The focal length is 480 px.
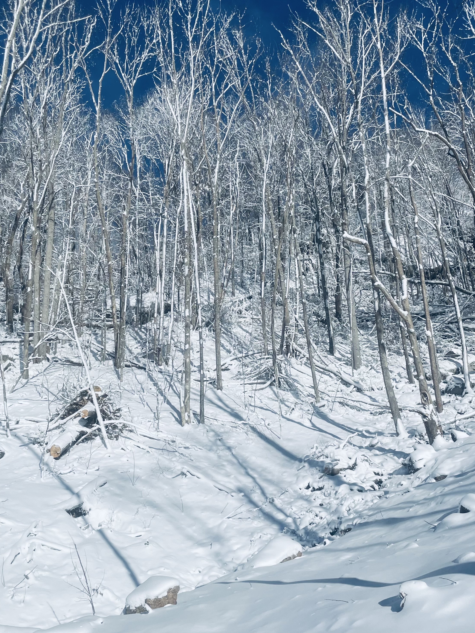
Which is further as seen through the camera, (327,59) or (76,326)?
(76,326)

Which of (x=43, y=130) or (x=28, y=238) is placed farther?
(x=28, y=238)

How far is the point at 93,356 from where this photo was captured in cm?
2074

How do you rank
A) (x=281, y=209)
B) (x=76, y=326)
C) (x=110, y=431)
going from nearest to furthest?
(x=110, y=431) < (x=76, y=326) < (x=281, y=209)

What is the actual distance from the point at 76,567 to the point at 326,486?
17.6 ft

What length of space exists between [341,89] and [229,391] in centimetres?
1053

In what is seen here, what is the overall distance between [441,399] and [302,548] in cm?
759

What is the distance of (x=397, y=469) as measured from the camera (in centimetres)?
1039

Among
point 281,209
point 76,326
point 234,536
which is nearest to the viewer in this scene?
point 234,536

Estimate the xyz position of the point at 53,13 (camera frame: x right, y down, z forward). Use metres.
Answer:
(-4.16, -6.85, 10.86)

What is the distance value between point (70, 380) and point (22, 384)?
1.58m

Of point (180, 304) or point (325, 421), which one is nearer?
point (325, 421)

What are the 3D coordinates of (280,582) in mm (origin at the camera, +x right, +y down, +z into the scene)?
(495, 3070, 5542)

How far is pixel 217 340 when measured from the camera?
56.7ft

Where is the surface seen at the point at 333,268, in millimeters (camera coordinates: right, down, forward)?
(4325, -2176, 21614)

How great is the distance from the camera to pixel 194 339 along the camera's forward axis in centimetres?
2181

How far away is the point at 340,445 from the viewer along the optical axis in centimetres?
1259

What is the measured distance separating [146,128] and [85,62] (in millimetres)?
2879

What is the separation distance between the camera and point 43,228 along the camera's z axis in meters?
20.7

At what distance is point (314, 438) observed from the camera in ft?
45.1

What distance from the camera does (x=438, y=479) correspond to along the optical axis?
8424 mm

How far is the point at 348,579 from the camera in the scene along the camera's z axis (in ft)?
15.7

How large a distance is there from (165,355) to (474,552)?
17232 mm
